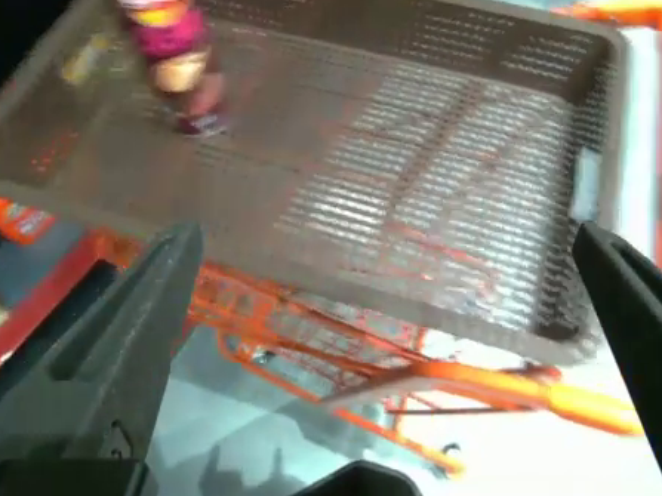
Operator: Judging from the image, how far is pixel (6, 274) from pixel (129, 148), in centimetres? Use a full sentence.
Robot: Between pixel (6, 274) and pixel (129, 148), the distance is 37cm.
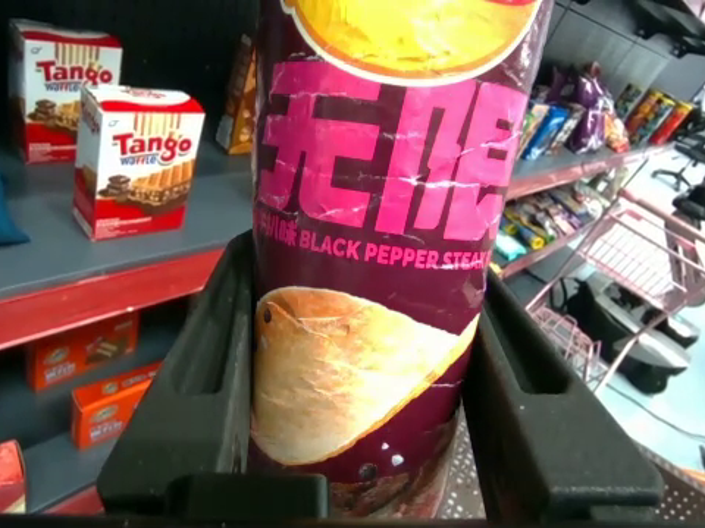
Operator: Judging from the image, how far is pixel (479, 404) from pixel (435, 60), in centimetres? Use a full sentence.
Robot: Between pixel (479, 404) and pixel (435, 60), the distance is 6cm.
